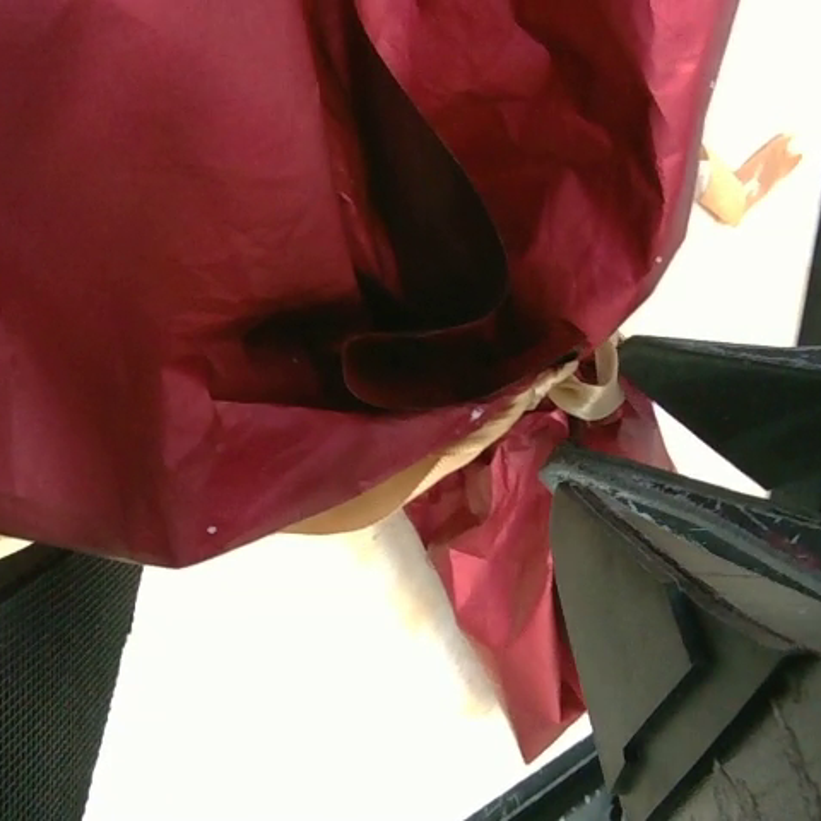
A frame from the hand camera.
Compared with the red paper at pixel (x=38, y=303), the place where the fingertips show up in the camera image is lower.
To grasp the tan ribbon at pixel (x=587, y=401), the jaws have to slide right.
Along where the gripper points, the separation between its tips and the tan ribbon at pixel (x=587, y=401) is 4.5 cm.
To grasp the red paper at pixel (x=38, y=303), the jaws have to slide left.
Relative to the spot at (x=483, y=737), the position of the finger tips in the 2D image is higher.
